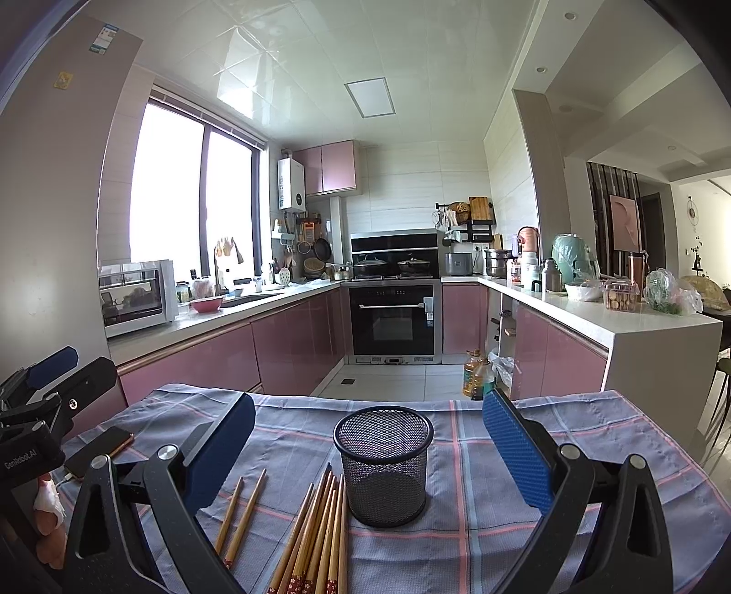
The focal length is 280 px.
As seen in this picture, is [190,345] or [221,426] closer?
[221,426]

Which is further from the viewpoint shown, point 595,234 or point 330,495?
point 595,234

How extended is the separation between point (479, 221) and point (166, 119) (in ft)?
9.420

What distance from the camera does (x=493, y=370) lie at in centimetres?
166.3

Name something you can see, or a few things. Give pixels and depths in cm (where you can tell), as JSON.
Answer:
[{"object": "desk", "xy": [571, 430], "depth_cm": 29.5}, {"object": "mesh cup", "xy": [383, 471]}]

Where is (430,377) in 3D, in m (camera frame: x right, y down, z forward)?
(0.518, 0.497, 2.227)

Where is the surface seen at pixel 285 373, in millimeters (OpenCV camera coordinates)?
(-463, 324, 1527)

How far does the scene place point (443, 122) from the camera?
2093 mm

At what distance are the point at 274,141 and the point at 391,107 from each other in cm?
118.9

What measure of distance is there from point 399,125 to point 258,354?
7.653 feet

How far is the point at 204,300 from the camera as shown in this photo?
1.148m

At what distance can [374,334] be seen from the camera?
8.360 ft

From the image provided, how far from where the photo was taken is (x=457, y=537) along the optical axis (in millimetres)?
184

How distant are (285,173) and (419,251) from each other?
151.9 cm

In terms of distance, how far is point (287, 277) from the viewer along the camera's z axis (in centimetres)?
245.0

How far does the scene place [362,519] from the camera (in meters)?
0.218

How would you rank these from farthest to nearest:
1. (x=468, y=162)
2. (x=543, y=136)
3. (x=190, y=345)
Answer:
(x=468, y=162) > (x=543, y=136) > (x=190, y=345)

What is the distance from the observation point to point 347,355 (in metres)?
2.638
